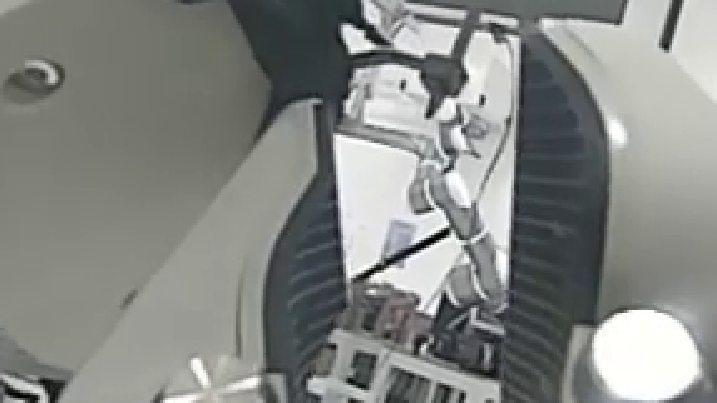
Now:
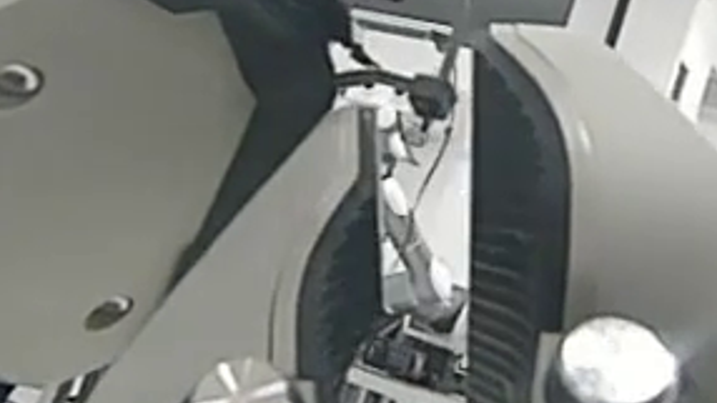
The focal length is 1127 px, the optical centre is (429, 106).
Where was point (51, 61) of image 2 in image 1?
[69, 55]
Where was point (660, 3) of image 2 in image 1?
out of view
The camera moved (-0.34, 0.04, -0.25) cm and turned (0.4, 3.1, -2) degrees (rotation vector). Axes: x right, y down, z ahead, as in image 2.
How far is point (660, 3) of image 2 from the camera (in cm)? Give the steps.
Match in image 1: out of view, so can't triangulate
Estimated depth ≈ 561.5 cm
